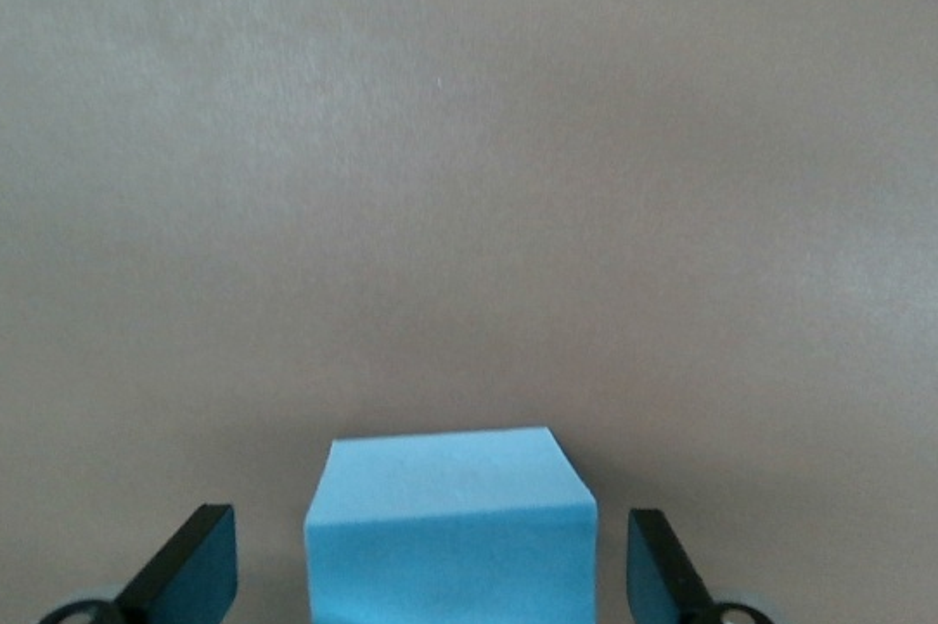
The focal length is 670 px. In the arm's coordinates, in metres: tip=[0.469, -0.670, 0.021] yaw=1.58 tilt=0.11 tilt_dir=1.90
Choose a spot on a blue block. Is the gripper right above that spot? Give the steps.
Blue block: pixel (445, 555)
Going straight down, the gripper lands at: (434, 521)
Offset right in the image ≈ 0.001 m
Offset up in the image ≈ 0.005 m (measured parallel to the ground, though from here the point appears below the landing spot)
Image right, in the arm's axes = (cos(yaw), sin(yaw)) = (cos(1.58), sin(1.58)) = (-0.009, 1.000)
Image up, in the arm's axes = (-sin(yaw), cos(yaw)) = (-1.000, -0.009)
Move = offset right * image right + offset up * image up = 0.001 * (-0.009, 1.000) + 0.005 * (-1.000, -0.009) = (-0.005, 0.001) m
Target = tip + move = (0.469, -0.670) + (-0.005, 0.001) = (0.464, -0.669) m
Length of the move = sqrt((-0.005)^2 + 0.001^2) = 0.005 m
Lined up (within 0.02 m)? 0.005 < 0.02, so yes
